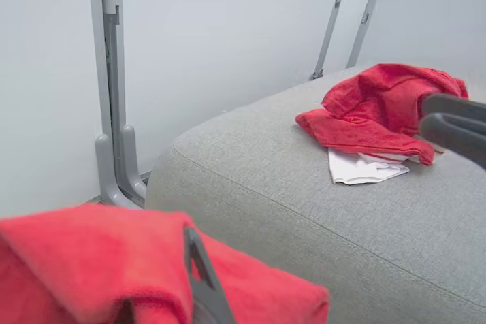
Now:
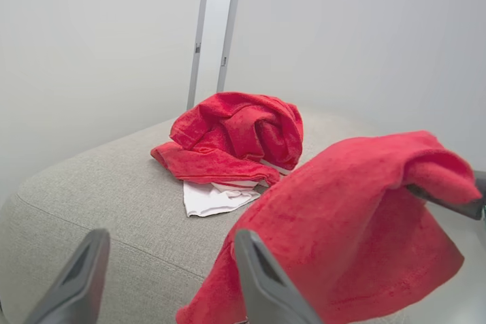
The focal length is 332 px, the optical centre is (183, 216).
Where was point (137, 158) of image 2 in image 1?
[281, 122]
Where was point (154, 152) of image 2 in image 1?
[299, 118]
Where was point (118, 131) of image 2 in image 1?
[244, 92]
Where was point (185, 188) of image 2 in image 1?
[330, 155]
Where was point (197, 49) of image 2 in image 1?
[337, 4]
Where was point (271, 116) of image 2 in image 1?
[436, 90]
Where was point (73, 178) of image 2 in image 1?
[223, 138]
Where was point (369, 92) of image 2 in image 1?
out of view
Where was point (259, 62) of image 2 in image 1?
[408, 19]
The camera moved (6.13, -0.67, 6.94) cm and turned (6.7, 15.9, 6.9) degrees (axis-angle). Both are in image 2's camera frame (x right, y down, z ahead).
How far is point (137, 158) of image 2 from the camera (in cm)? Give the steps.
In image 1: (281, 122)
Lens distortion: small
With the camera's turn undone = (281, 122) rotated by (-6.7, -15.9, -6.9) degrees = (176, 161)
Parallax in x = 176 − 137 = 39 px
Pixels from centre = 176 − 183 = -7 px
Depth = (focal length × move right − pixels from centre × move ahead) ÷ parallax = (332 × 6.13 − (-7) × 6.94) ÷ 39 = (2035.16 − (-48.58)) ÷ 39 = 2083.74 ÷ 39 = 53.4 cm
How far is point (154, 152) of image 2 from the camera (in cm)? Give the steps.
In image 1: (299, 118)
Lens distortion: small
With the camera's turn undone = (299, 118) rotated by (-6.7, -15.9, -6.9) degrees = (192, 156)
Parallax in x = 192 − 154 = 38 px
Pixels from centre = 192 − 183 = 9 px
Depth = (focal length × move right − pixels from centre × move ahead) ÷ parallax = (332 × 6.13 − 9 × 6.94) ÷ 38 = (2035.16 − 62.46) ÷ 38 = 1972.7 ÷ 38 = 51.9 cm
